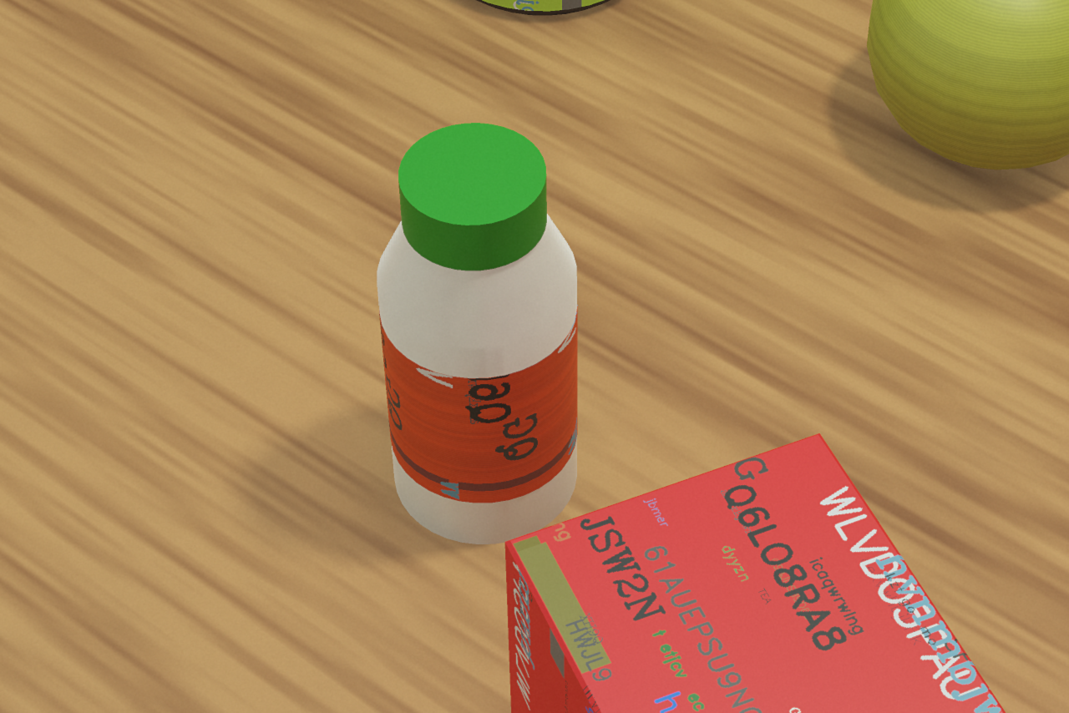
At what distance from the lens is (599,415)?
56.7 cm

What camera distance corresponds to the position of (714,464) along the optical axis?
55.7 cm

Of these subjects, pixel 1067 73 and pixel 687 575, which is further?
pixel 1067 73

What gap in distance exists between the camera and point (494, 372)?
499mm

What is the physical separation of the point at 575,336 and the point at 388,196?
0.392 ft

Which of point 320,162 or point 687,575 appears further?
point 320,162

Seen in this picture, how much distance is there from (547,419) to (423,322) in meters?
0.041

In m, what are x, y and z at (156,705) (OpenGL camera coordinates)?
(-0.081, -0.075, -0.514)

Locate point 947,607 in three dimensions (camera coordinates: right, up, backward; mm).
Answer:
(91, -55, -529)

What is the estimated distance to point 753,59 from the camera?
65.2 centimetres

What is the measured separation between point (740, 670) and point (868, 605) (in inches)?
1.09

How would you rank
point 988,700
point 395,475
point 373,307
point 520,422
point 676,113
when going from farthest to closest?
point 676,113, point 373,307, point 395,475, point 520,422, point 988,700

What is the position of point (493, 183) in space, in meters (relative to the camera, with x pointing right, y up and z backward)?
(-0.008, 0.035, -0.483)

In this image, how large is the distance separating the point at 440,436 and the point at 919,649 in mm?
130

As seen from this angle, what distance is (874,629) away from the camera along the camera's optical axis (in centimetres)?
43.0

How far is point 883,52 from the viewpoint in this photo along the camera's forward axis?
1.962ft

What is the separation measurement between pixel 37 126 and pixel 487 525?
0.610 feet

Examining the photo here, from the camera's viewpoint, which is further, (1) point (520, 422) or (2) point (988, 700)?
(1) point (520, 422)

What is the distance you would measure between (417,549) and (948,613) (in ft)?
0.389

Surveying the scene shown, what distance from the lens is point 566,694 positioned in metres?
0.436

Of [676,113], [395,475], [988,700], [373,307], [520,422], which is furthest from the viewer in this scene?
[676,113]

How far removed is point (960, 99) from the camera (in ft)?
1.918

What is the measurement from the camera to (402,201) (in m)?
0.484
